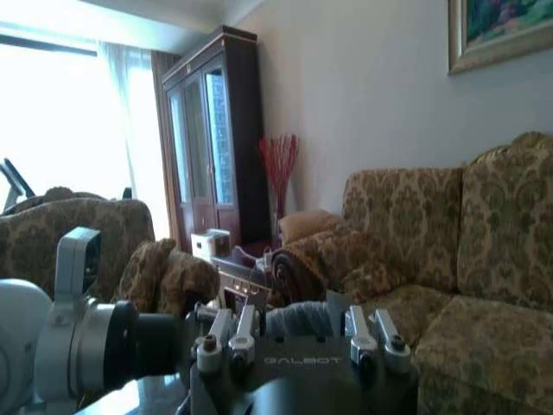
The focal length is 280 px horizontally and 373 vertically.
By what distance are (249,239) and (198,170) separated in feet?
3.368

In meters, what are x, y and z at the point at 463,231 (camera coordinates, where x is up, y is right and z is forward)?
(-0.076, 0.989, 1.507)

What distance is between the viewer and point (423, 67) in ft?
6.108

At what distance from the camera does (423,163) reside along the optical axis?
1.898 metres

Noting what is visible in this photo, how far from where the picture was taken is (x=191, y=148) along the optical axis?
353.6cm

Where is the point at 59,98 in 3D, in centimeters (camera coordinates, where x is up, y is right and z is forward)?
(104.0, -267.8, 338.8)

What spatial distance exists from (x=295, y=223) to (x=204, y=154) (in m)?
1.562

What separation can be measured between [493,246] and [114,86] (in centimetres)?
414.1

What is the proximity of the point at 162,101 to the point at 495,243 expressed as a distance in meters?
3.955

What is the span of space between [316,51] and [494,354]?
2121 mm

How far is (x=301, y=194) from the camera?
2.769 meters

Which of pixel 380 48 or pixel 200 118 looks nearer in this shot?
pixel 380 48

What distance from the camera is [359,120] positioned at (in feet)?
7.364

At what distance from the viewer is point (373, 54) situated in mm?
2107

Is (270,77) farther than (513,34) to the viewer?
Yes

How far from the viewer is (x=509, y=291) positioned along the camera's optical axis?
1.336 meters

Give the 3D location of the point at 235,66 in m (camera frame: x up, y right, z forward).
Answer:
(1.090, -0.441, 2.792)

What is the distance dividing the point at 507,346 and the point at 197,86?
3202mm

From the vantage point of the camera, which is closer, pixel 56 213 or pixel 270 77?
pixel 56 213

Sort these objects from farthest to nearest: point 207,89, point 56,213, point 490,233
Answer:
point 207,89, point 56,213, point 490,233

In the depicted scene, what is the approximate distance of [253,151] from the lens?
2969mm

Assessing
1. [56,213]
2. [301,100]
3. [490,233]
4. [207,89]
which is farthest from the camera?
[207,89]

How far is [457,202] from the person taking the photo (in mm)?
1544
